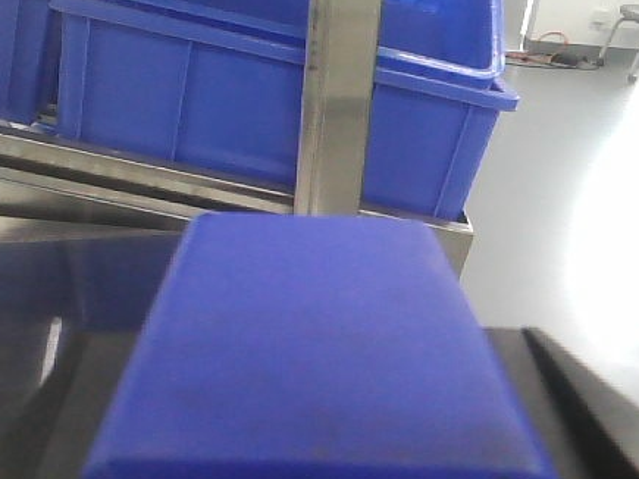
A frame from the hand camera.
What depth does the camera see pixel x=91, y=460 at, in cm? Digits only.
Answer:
6.9
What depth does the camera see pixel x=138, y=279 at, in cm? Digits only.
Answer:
60.7
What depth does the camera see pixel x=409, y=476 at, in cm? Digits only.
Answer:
6.8
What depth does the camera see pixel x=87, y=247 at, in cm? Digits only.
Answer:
64.7
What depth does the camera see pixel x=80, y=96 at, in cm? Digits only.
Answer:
71.3
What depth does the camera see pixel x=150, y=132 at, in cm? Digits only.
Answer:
73.1
